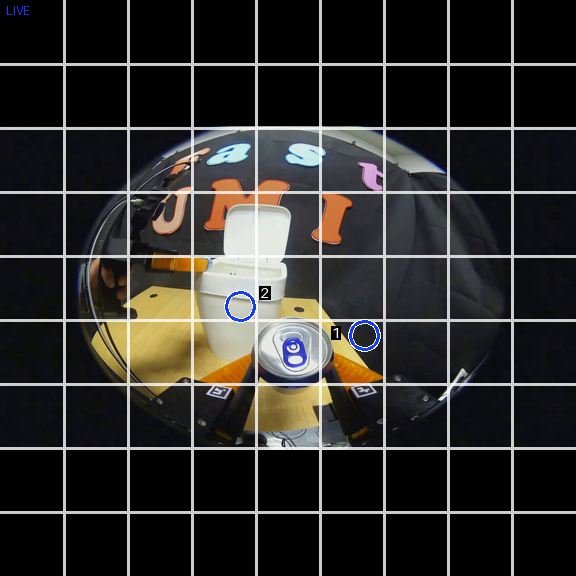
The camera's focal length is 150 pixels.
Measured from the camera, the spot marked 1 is 0.746 m away.
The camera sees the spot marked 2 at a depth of 0.261 m.
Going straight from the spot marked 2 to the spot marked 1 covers 0.777 m.
